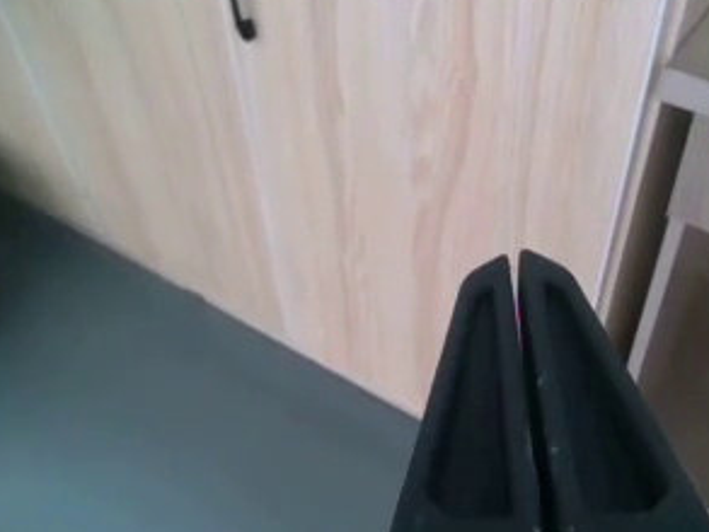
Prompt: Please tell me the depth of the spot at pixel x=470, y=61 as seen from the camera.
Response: Around 63.7 centimeters.

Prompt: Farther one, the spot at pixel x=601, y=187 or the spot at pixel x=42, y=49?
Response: It would be the spot at pixel x=42, y=49.

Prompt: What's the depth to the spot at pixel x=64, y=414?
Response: I'd estimate 112.9 centimeters.

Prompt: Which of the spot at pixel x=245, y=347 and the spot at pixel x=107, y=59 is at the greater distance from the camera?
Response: The spot at pixel x=245, y=347 sits farther back.

